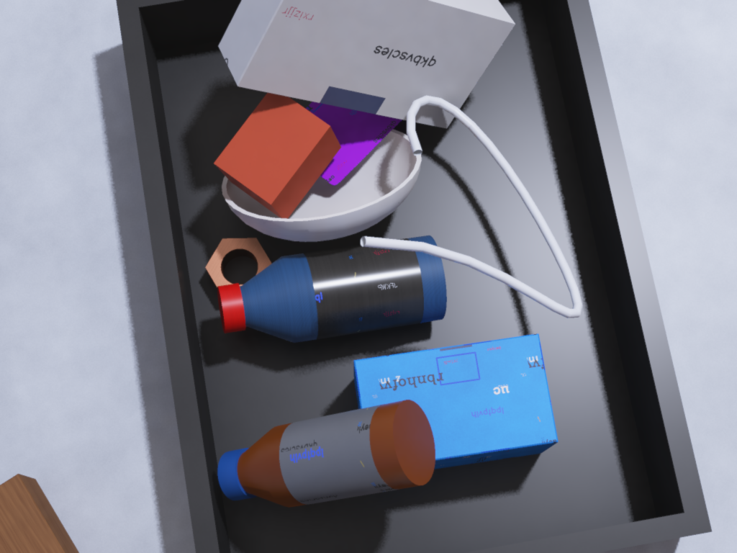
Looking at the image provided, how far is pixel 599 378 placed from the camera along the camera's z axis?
0.855 m

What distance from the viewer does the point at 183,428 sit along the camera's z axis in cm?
77.3

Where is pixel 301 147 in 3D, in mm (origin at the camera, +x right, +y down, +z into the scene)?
(-41, -78, 792)

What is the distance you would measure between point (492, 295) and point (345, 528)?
0.182 m

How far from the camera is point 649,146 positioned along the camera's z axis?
894 mm

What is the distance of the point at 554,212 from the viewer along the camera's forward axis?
0.880m

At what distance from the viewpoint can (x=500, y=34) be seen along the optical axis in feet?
2.679

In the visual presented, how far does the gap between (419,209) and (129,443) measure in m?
0.247

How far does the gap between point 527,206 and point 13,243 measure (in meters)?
0.345

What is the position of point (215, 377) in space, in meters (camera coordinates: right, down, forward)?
(-0.100, 0.066, 0.852)

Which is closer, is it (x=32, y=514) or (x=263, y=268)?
(x=32, y=514)

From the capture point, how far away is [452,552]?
828 mm

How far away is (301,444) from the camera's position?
739 millimetres

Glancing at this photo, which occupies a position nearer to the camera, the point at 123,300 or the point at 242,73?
the point at 242,73

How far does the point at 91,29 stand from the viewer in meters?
0.910

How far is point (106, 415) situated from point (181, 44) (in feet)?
0.854

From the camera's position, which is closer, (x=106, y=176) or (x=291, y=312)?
(x=291, y=312)
